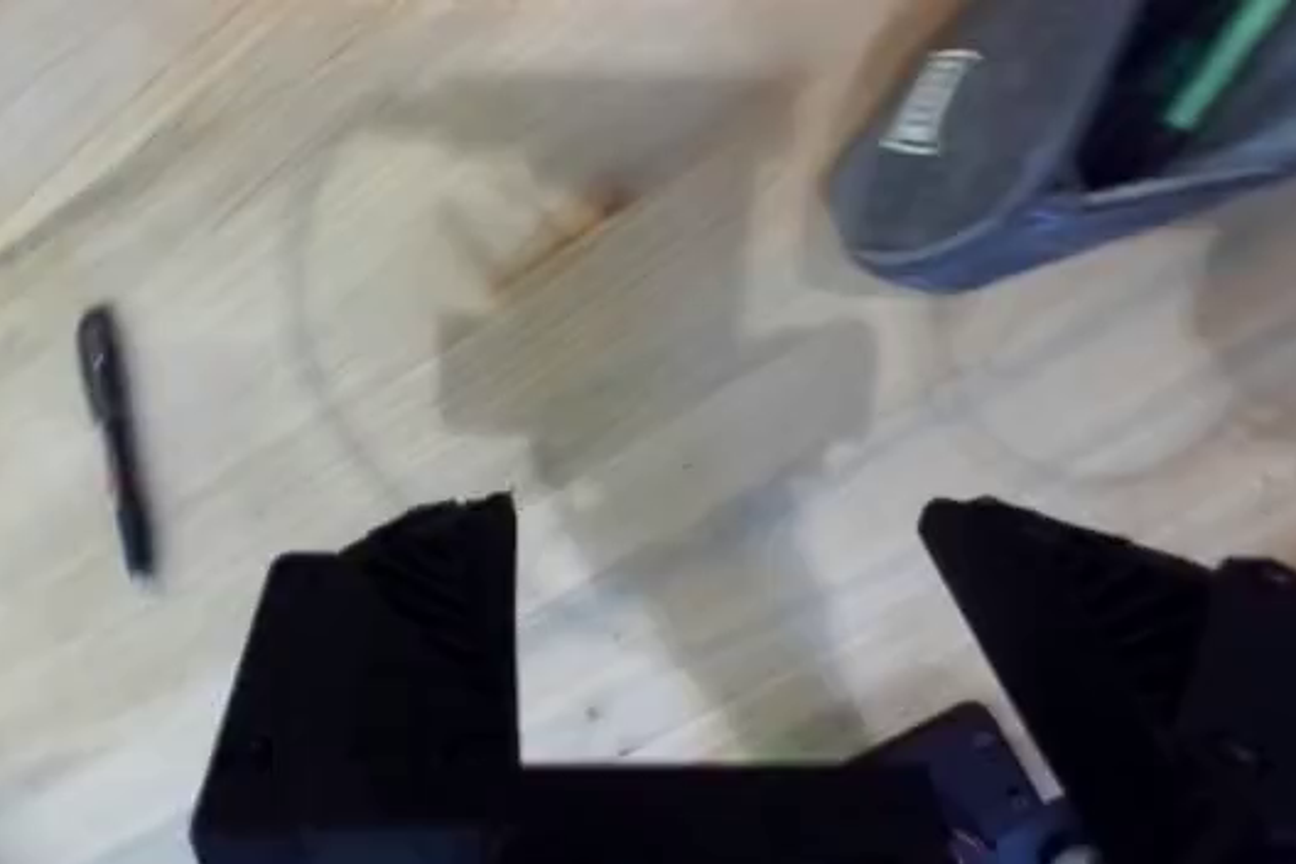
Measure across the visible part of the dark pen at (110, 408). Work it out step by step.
Real span ≈ 13.0 cm
Opposite edges: (90, 309), (147, 581)
Apparent span = sqrt((147 - 90)^2 + (581 - 309)^2) = 278 px
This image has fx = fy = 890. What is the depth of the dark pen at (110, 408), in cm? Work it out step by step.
Depth = focal length * real span / apparent span = 890 * 13.0 / 278 = 41.6 cm
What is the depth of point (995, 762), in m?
0.430
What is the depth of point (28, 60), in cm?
37.9
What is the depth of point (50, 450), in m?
0.423
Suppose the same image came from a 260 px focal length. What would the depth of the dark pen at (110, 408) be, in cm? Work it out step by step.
Depth = focal length * real span / apparent span = 260 * 13.0 / 278 = 12.2 cm
